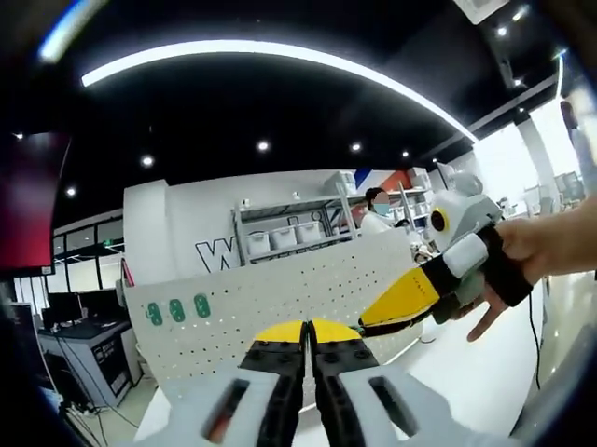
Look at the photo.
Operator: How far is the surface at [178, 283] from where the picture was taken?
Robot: Approx. 29.4 centimetres.
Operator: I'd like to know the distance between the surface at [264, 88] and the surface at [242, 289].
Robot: Approx. 237.6 centimetres.
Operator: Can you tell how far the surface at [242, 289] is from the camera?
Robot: Approx. 33.8 centimetres.
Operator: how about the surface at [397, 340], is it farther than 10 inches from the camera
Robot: Yes.
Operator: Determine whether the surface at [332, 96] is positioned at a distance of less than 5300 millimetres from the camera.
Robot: Yes.
